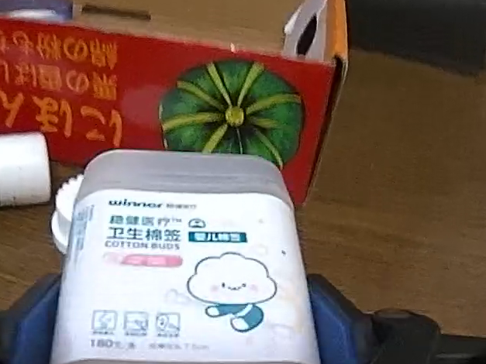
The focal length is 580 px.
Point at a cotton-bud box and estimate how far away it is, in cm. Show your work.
Position in the image: (184, 273)
Edges: (59, 298), (309, 298)
Apparent span = 309 - 59 = 250 px
Physical span ≈ 5.4 cm
Distance = focal length · physical span / apparent span = 580 · 5.4 / 250 = 12.5 cm
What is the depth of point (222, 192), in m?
0.145
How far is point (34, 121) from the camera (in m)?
0.252
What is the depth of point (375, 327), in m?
0.097
